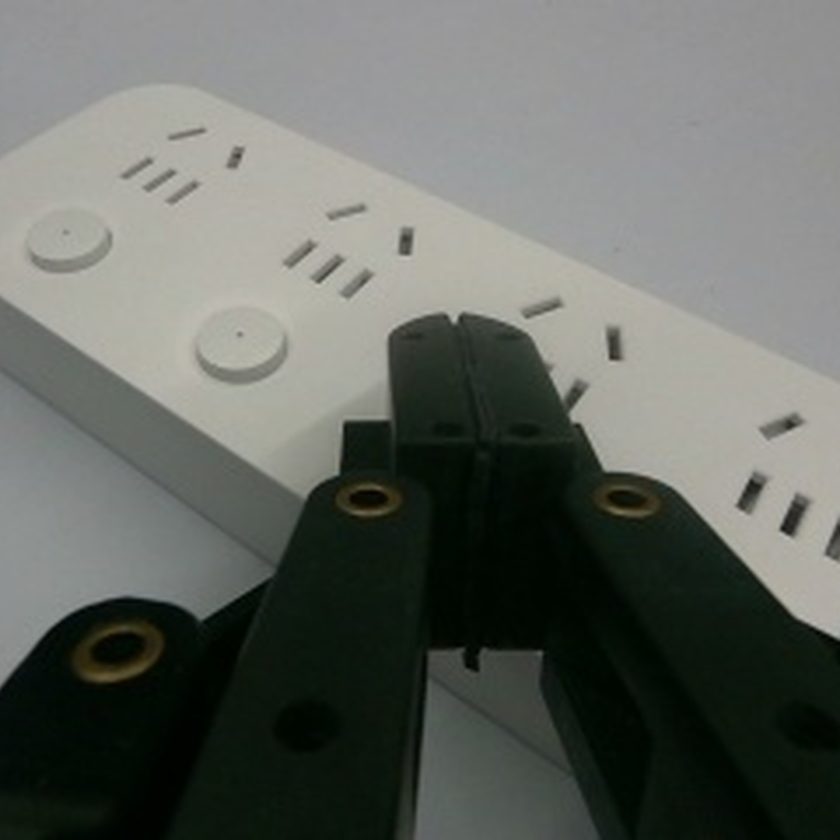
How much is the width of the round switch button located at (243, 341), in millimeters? 14 millimeters, roughly.
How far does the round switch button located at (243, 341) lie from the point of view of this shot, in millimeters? It's roughly 121 millimeters from the lens.
